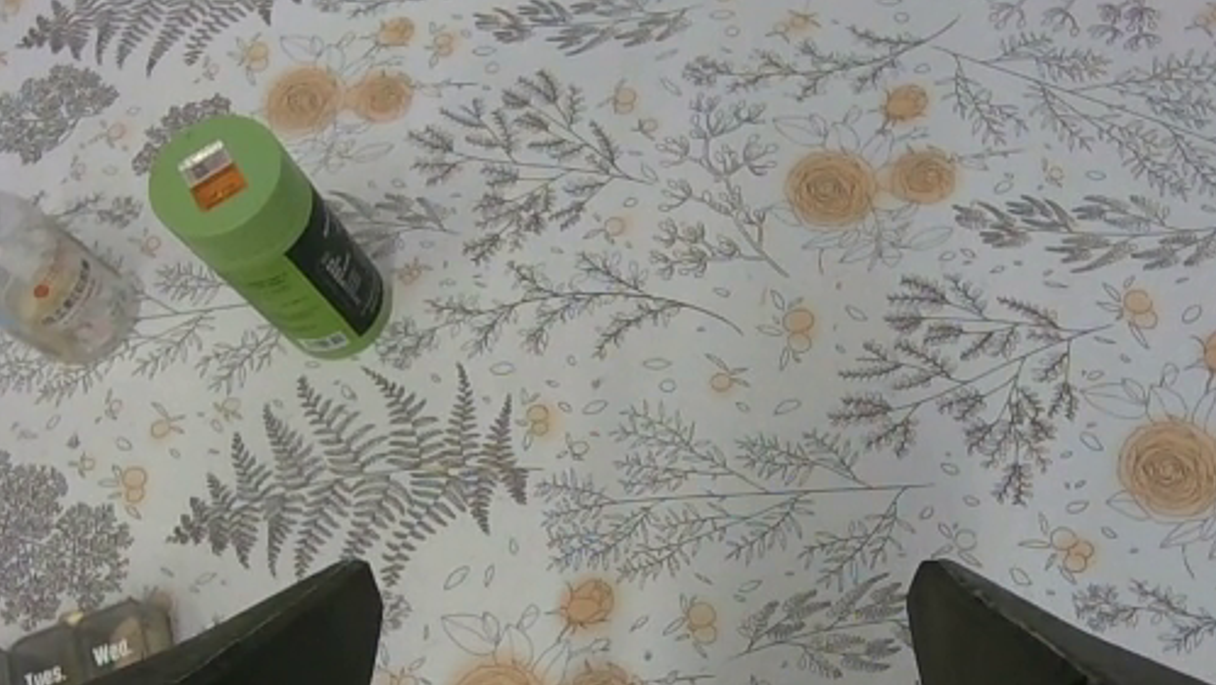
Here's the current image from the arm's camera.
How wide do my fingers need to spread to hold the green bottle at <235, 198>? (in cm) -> 4.7
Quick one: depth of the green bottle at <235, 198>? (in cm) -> 32.6
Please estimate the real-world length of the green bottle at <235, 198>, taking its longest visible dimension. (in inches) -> 4.4
